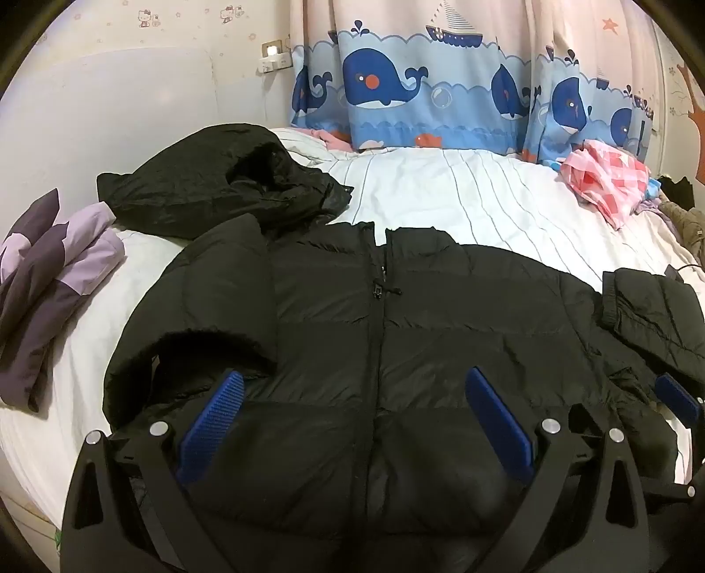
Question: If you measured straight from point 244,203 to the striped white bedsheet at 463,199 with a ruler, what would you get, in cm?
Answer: about 46.7cm

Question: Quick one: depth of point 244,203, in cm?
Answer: about 39.7cm

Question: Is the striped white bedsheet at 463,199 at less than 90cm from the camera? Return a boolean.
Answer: true

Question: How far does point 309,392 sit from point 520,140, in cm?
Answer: about 110.0cm

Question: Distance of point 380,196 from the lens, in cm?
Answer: about 60.3cm

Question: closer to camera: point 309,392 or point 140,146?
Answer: point 309,392

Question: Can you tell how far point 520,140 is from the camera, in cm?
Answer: about 76.5cm

